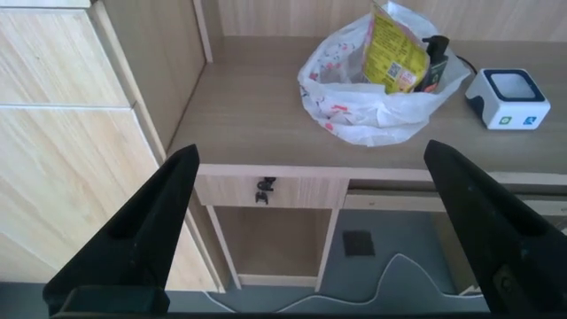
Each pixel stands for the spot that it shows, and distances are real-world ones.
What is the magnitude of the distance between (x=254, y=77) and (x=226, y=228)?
37.2 cm

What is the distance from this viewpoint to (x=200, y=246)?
700 millimetres

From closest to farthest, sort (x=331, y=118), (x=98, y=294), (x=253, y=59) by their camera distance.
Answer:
(x=98, y=294), (x=331, y=118), (x=253, y=59)

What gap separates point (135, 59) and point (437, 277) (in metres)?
1.104

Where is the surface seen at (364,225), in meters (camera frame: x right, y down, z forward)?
(0.308, 0.223, 1.124)

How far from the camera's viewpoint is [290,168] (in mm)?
474

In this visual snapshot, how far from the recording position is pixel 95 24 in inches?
12.38

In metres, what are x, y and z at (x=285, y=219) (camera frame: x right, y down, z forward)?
(0.003, 0.180, 1.014)

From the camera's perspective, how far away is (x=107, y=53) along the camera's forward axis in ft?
1.112

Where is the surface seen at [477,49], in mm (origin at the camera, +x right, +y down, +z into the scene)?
(479, -297, 719)

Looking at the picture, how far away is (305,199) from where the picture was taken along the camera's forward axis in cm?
55.6

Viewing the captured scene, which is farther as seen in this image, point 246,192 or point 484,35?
point 484,35

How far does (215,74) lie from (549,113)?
0.678 m

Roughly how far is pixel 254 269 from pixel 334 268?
0.298m

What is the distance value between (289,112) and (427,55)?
0.247 metres

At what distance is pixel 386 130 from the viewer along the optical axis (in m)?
0.482

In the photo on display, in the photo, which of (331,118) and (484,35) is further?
(484,35)

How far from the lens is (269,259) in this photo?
3.055 ft

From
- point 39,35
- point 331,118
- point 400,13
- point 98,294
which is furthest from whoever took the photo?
point 400,13

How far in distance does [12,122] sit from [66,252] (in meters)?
0.451

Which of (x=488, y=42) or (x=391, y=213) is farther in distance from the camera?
(x=391, y=213)

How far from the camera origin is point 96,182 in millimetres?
517

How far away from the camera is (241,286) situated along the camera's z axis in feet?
3.166
